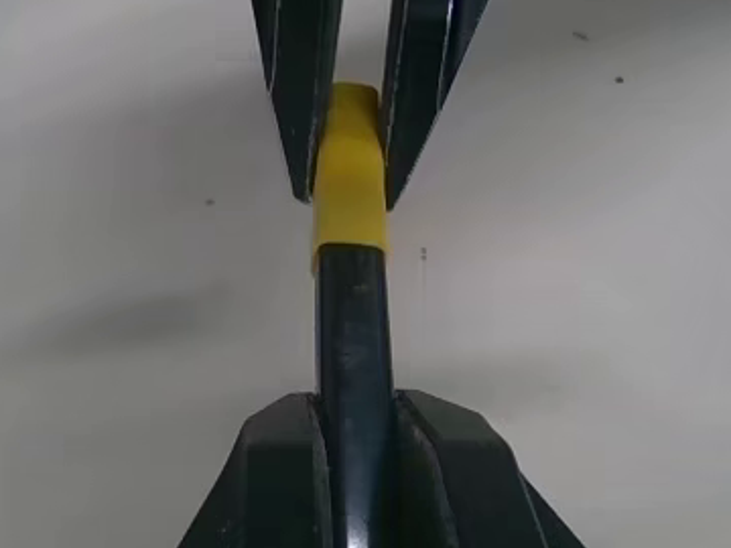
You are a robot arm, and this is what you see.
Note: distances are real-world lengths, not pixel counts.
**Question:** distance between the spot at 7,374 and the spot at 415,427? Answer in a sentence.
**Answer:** I get 17.4 cm.

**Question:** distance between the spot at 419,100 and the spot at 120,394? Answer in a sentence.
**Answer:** I get 13.1 cm.

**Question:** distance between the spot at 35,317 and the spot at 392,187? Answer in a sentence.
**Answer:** I get 14.9 cm.

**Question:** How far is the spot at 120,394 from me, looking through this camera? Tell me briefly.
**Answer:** Looks like 20.9 cm.

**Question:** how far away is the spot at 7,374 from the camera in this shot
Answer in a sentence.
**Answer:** It's 22.0 cm away.

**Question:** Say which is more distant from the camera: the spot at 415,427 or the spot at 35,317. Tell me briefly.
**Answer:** the spot at 35,317

